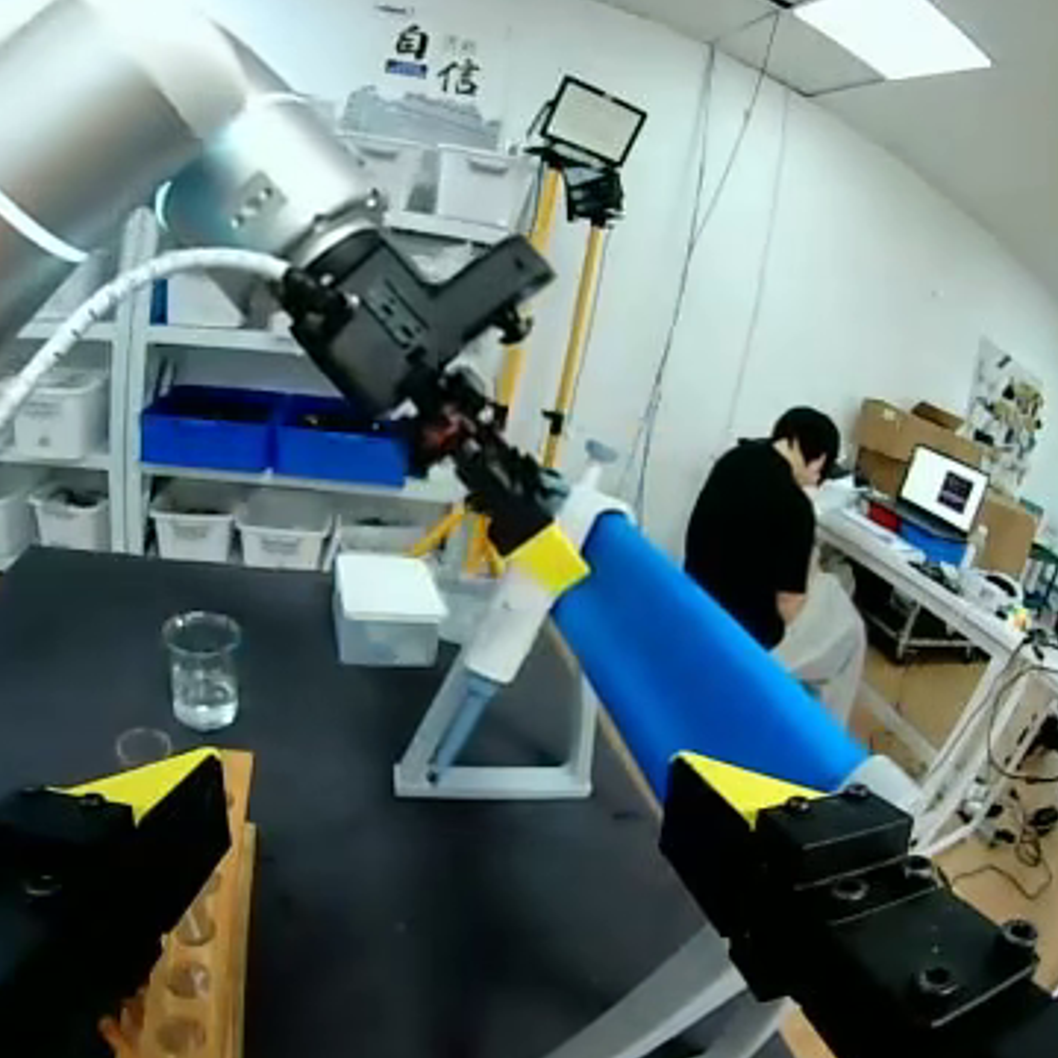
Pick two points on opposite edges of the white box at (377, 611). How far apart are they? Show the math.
Real size ≈ 10.9 cm
Edge pixels: (336, 611), (445, 611)
Size in the image = 445 - 336 = 109 px
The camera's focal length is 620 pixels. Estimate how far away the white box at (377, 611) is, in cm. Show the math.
Distance from the camera = focal length · real size / size in the image = 620 · 10.9 / 109 = 62.0 cm
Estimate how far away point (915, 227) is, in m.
2.397
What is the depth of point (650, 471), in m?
2.679
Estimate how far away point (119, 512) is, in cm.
184.4
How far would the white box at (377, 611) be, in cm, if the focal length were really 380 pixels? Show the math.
Distance from the camera = focal length · real size / size in the image = 380 · 10.9 / 109 = 38.0 cm
